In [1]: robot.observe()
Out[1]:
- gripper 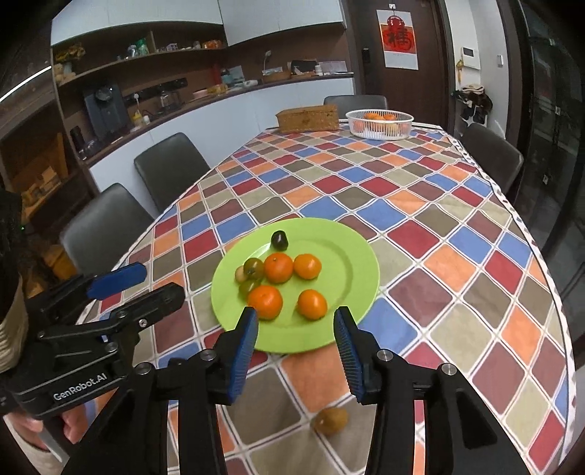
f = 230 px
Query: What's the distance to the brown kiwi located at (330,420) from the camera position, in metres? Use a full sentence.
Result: From the lens, the brown kiwi located at (330,420) is about 0.148m away.
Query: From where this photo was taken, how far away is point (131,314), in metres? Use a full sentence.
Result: Point (131,314) appears at a camera distance of 0.097m.
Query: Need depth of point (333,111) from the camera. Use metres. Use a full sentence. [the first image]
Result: The distance from the camera to point (333,111) comes out to 0.762m.
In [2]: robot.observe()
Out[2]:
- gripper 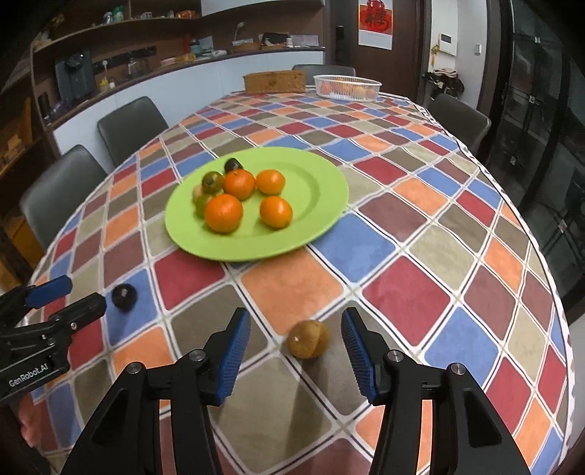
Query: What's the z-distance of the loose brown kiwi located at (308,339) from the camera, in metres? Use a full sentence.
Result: The distance between the lens and the loose brown kiwi located at (308,339) is 0.135m.
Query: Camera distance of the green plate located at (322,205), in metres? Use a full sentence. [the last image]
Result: From the look of it, the green plate located at (322,205) is 0.233m from the camera.
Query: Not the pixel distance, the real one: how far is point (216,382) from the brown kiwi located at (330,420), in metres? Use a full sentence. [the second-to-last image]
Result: Taking depth into account, point (216,382) and the brown kiwi located at (330,420) are 0.136m apart.
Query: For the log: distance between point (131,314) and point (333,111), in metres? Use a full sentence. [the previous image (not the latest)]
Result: The estimated distance from point (333,111) to point (131,314) is 0.919m.
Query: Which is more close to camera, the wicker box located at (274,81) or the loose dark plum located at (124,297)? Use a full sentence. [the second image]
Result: Of the wicker box located at (274,81) and the loose dark plum located at (124,297), the one in front from the camera's view is the loose dark plum.
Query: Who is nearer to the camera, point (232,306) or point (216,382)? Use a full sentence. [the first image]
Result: Between point (232,306) and point (216,382), the one that comes first in depth is point (216,382).
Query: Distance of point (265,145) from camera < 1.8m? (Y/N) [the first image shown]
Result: Y
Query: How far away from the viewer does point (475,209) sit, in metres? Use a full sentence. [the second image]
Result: The distance between the lens and point (475,209) is 0.254m.
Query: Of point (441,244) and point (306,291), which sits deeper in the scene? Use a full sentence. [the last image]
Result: Of point (441,244) and point (306,291), the one with the larger depth is point (441,244).
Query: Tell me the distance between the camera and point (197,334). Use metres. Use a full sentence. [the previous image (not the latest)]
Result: Point (197,334) has a depth from the camera of 0.257m.
